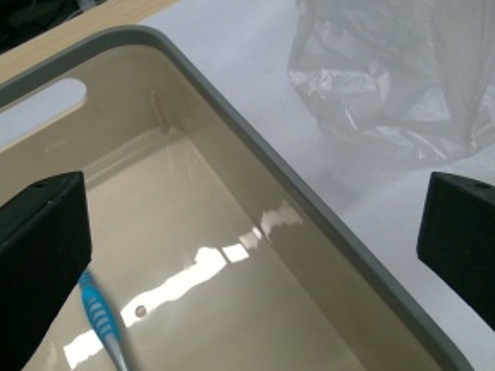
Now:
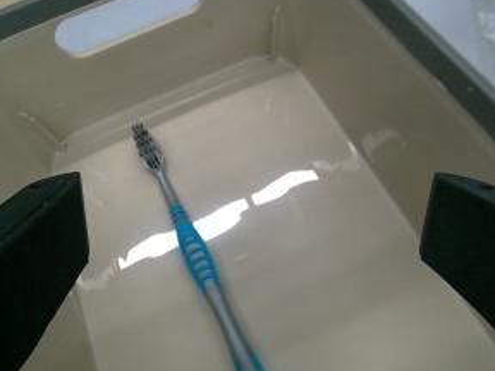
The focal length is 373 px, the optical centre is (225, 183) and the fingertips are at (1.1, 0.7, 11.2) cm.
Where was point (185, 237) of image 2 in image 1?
[89, 299]
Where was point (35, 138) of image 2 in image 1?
out of view
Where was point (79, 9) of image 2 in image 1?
out of view
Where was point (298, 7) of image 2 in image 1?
[167, 90]
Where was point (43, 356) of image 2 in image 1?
out of view
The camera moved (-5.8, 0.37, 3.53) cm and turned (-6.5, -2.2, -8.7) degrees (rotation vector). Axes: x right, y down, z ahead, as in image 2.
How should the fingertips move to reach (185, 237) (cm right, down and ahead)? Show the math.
In image 1: (89, 299)
Lens distortion: small
With the camera's turn undone = (89, 299) rotated by (6.5, 2.2, 8.7) degrees = (96, 233)
Shift in x = 96 − 185 = -89 px
Pixels from centre = 96 − 225 = -129 px
Depth = (focal length × move right − pixels from centre × move ahead) / shift = (373 × (-5.8) − (-129) × 3.53) / (-89) = (-2163.4 − (-455.37)) / (-89) = -1708.03 / (-89) = 19.2 cm
Right of the camera = (x − centre x) × depth / focal length = (185 − 225) × 19.2 / 373 = -2.1 cm
Down from the camera = (y − centre y) × depth / focal length = (237 − 183) × 19.2 / 373 = 2.8 cm
Offset = (right, down, depth) − fingertips = (-2.1, 2.8, 19.2) − (1.1, 0.7, 11.2) = (-3.2, 2.1, 8.0) cm
Would closing now pinch that exact spot? no
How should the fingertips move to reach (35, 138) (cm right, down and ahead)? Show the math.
In image 1: out of view, so can't triangulate
Depth ≈ 21.8 cm
Right of the camera = (x − centre x) × depth / focal length = (35 − 225) × 21.8 / 373 = -11.1 cm
Down from the camera = (y − centre y) × depth / focal length = (138 − 183) × 21.8 / 373 = -2.6 cm
Offset = (right, down, depth) − fingertips = (-11.1, -2.6, 21.8) − (1.1, 0.7, 11.2) = (-12.2, -3.3, 10.6) cm
Would closing now pinch that exact spot? no
